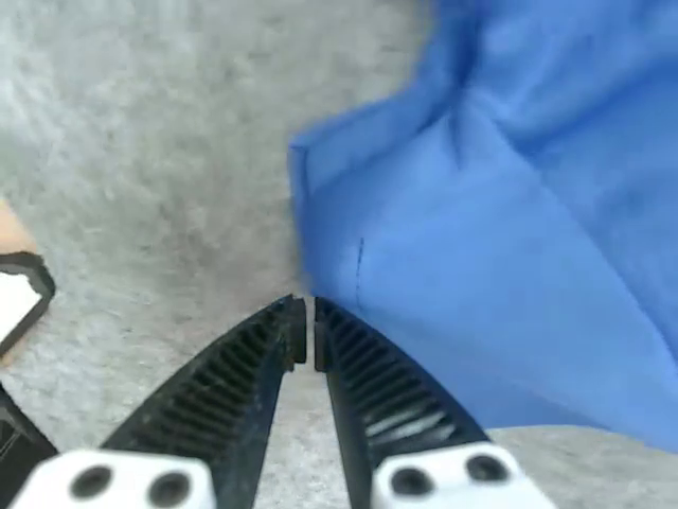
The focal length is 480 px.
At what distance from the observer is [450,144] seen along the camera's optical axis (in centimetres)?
12.2

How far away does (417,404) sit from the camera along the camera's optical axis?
0.303ft

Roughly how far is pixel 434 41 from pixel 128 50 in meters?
0.074

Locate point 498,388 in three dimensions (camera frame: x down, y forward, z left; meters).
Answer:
(0.046, 0.161, -0.055)

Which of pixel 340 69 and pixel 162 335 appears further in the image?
pixel 162 335

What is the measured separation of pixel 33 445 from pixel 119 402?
0.051 metres

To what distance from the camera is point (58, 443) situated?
0.684 ft

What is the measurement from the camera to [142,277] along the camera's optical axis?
6.12 inches

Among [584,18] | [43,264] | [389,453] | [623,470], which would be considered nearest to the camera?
[389,453]

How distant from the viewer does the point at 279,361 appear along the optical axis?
0.378ft

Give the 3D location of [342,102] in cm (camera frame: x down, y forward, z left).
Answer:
(-3.7, 12.2, -0.2)

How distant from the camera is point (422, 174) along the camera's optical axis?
0.126m

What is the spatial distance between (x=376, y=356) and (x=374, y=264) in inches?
1.49

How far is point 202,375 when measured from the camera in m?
0.100

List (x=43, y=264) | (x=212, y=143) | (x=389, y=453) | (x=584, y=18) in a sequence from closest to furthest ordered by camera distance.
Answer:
(x=389, y=453), (x=584, y=18), (x=212, y=143), (x=43, y=264)

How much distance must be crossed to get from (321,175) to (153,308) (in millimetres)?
76

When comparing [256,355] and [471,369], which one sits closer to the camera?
[256,355]

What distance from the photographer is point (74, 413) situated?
196mm

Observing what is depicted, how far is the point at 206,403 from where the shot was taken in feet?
0.305

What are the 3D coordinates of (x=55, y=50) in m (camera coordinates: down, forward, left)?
(-0.049, 0.118, 0.068)

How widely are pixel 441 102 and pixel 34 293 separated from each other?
14.0 cm

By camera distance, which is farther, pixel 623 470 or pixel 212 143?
pixel 623 470
